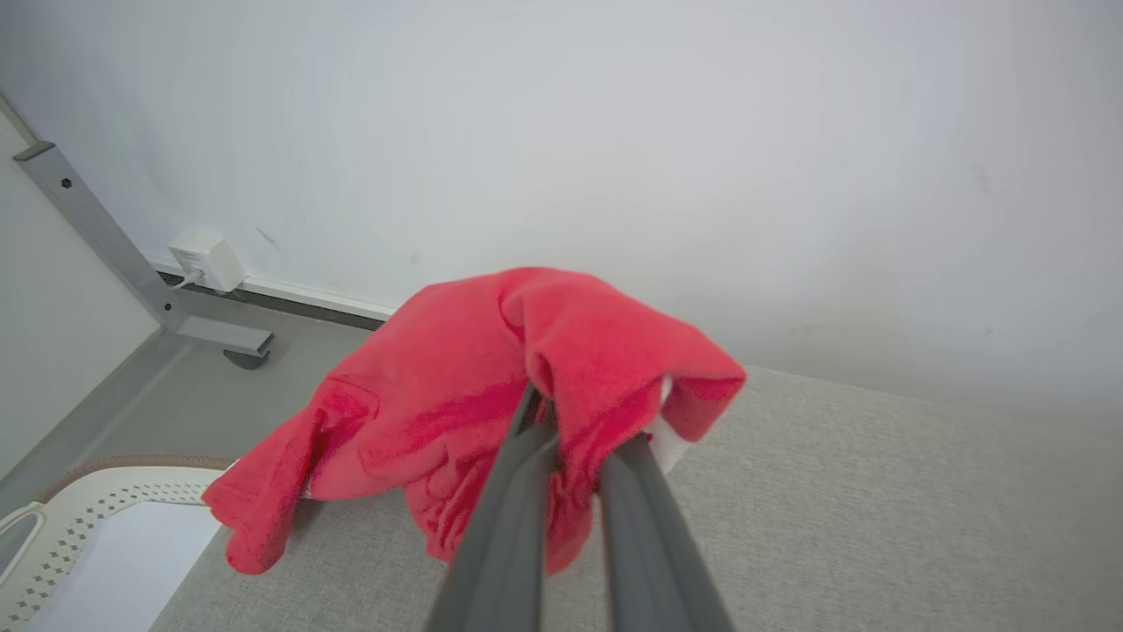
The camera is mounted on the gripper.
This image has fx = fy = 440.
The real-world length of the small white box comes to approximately 4.7 inches.
